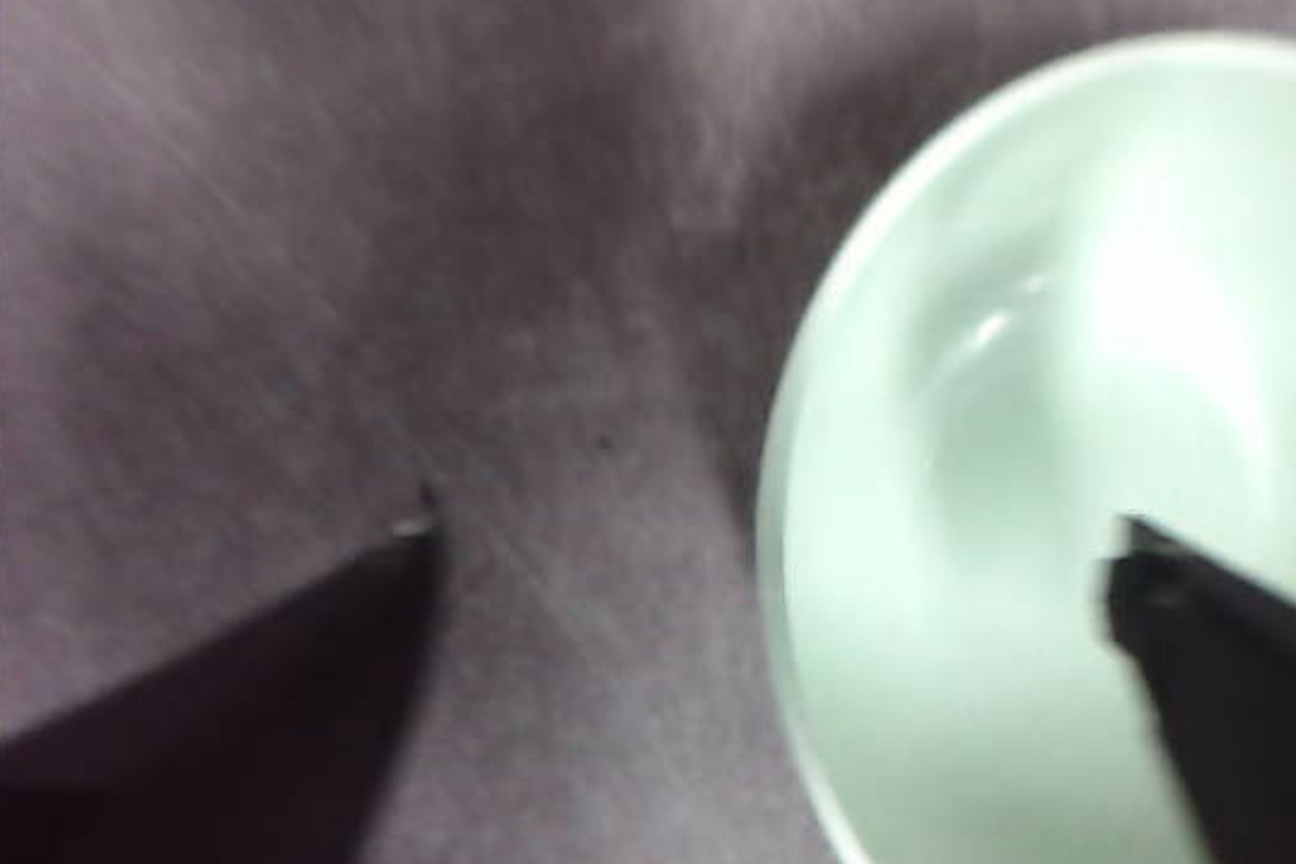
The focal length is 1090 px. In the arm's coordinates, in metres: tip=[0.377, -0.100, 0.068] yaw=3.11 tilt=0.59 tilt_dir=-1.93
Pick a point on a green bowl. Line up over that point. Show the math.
Green bowl: at (1203, 283)
Going straight down, the gripper lands at: (770, 555)
Offset right in the picture: about 0.089 m
Offset up in the picture: about 0.048 m
Picture right, in the arm's axes = (cos(yaw), sin(yaw)) = (cos(3.11), sin(3.11)) = (-1.000, 0.032)
Picture up, in the arm's axes = (-sin(yaw), cos(yaw)) = (-0.032, -1.000)
Move = offset right * picture right + offset up * picture up = 0.089 * (-1.000, 0.032) + 0.048 * (-0.032, -1.000) = (-0.091, -0.045) m
Target = tip + move = (0.377, -0.100) + (-0.091, -0.045) = (0.286, -0.145) m
Distance to move = sqrt((-0.091)^2 + (-0.045)^2) = 0.102 m
Lined up before moving (within 0.02 m)? 0.102 >= 0.02, so no
